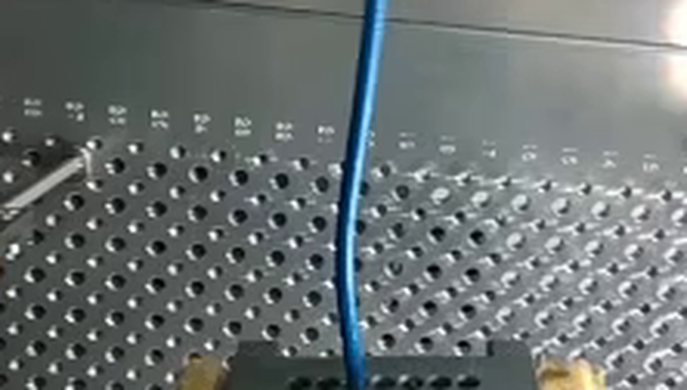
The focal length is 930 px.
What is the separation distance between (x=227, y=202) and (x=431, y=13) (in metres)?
0.13

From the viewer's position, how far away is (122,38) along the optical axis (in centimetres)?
42.4

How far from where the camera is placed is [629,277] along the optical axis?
1.510 ft

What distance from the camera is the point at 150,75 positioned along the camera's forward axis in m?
0.43

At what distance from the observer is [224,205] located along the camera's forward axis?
44.5cm

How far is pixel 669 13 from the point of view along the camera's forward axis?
41.5 cm

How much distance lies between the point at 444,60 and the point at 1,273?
0.772ft

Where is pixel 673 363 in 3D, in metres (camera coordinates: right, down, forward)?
(0.172, 0.088, 0.476)

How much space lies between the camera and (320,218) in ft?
1.48

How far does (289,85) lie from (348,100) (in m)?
0.03

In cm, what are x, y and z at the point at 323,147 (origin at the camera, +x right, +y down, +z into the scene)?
(-0.9, -2.2, 43.4)

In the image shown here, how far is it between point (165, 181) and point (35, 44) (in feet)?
0.27

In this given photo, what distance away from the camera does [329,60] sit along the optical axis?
0.42m

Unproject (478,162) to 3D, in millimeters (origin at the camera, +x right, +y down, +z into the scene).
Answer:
(63, -15, 434)

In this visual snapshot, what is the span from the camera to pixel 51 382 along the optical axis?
18.70 inches

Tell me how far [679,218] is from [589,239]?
4.3cm

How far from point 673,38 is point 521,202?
0.327 ft

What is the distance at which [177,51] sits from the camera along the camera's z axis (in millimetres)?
425
